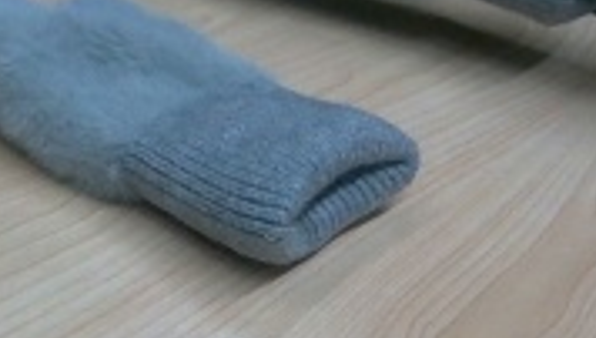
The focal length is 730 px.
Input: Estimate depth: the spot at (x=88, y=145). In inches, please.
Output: The spot at (x=88, y=145) sits about 9.3 inches away.
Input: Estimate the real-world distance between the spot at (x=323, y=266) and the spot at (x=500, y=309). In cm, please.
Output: It comes to 5.5 centimeters.
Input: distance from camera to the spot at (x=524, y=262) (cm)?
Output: Its depth is about 24.3 centimeters.
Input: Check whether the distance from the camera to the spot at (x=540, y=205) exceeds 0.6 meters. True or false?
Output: false
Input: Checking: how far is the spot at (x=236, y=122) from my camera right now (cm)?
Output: 23.2 centimeters or so.
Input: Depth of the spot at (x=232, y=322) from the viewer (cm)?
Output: 19.8 centimeters or so.
